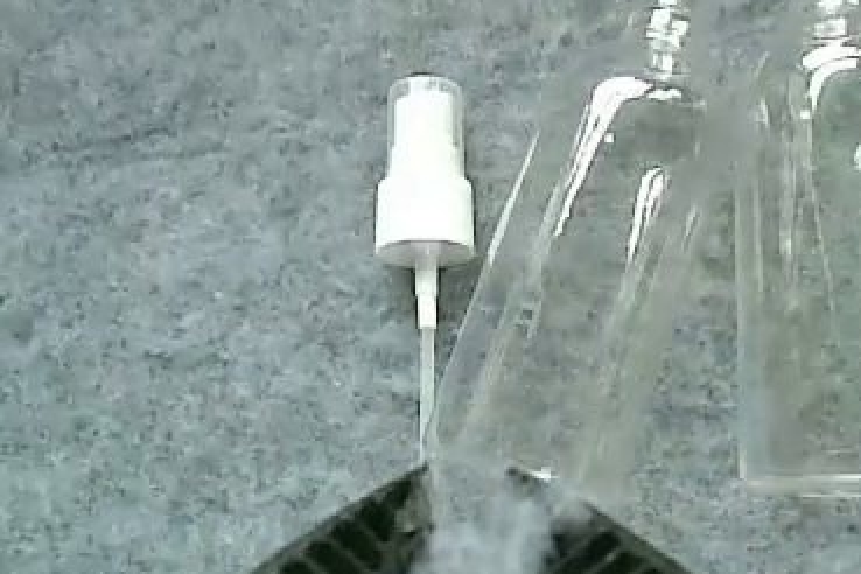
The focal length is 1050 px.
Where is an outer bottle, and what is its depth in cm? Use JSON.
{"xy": [575, 304], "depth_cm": 23.8}
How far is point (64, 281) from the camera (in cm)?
26.8
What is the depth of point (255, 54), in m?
0.27
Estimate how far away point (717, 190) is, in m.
0.23
